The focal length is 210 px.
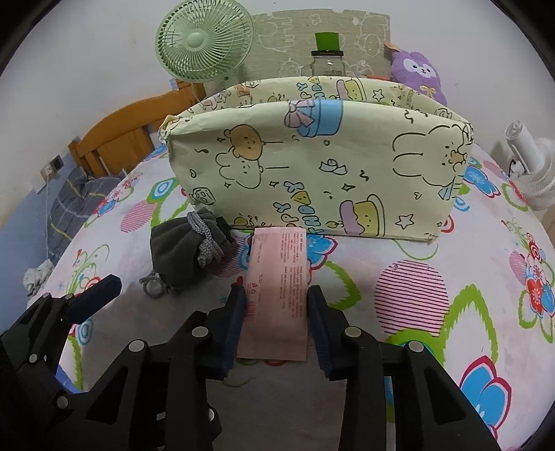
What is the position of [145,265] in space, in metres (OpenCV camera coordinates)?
(-0.117, 0.025, 0.166)

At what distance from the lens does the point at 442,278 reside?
0.379 feet

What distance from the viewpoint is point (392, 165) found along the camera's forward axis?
9.6 cm

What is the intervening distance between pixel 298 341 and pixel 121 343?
0.132 meters

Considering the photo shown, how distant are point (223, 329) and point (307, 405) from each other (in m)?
0.062

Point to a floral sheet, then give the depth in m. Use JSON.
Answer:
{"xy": [433, 263], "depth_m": 0.125}

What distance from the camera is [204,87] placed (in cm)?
51.8

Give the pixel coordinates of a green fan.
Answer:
(205, 41)

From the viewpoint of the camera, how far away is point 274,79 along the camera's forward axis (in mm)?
191

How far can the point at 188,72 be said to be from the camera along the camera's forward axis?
318mm

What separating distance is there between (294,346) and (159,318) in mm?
96

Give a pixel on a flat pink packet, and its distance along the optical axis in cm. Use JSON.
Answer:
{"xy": [278, 284], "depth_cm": 12.8}

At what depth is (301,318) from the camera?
115 millimetres

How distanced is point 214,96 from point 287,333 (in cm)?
20.1

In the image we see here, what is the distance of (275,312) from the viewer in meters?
0.118

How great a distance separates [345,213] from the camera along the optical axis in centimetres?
13.0

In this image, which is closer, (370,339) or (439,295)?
(370,339)

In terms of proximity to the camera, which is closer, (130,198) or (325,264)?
(325,264)

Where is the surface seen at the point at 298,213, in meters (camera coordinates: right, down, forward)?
(0.015, -0.016, 0.138)

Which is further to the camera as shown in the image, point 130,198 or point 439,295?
point 130,198

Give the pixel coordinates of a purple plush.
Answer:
(417, 72)
